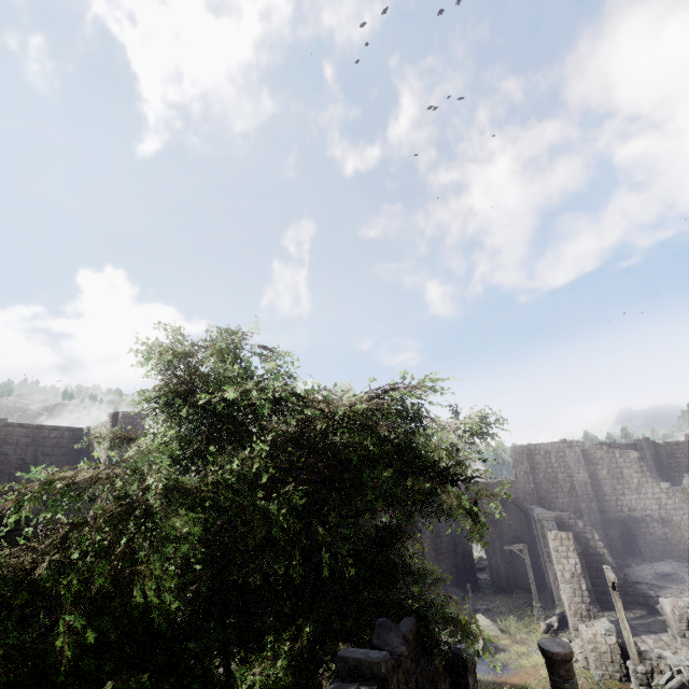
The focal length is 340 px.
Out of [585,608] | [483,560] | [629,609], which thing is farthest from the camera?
[483,560]

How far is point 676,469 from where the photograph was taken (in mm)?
39312

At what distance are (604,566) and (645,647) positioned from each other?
7.54 m

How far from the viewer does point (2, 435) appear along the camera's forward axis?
715 inches

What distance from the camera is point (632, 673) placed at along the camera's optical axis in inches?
573

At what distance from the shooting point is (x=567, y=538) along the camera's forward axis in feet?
70.9

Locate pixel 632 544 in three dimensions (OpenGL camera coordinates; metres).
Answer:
(31.58, -21.90, -37.78)

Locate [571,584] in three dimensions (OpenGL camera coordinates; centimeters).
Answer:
(1372, -1450, -2086)

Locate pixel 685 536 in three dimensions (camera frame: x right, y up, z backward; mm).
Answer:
(30367, -17127, -30703)

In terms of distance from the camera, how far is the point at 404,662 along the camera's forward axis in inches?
230

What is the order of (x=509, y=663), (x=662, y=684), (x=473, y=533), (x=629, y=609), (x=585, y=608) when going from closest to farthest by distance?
(x=473, y=533) < (x=662, y=684) < (x=509, y=663) < (x=585, y=608) < (x=629, y=609)

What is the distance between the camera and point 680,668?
15.3 m

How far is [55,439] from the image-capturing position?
65.1 feet

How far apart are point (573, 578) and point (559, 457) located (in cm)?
1756

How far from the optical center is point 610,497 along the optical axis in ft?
110

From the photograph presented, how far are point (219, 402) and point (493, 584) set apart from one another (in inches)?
1529

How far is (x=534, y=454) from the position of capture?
3691cm

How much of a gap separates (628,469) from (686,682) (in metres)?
23.0

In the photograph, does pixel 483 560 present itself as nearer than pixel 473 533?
No

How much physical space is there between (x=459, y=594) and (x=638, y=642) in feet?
51.6

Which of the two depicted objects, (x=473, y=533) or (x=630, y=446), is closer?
(x=473, y=533)

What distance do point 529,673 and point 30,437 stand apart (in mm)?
28760

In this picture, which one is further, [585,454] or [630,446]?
[630,446]
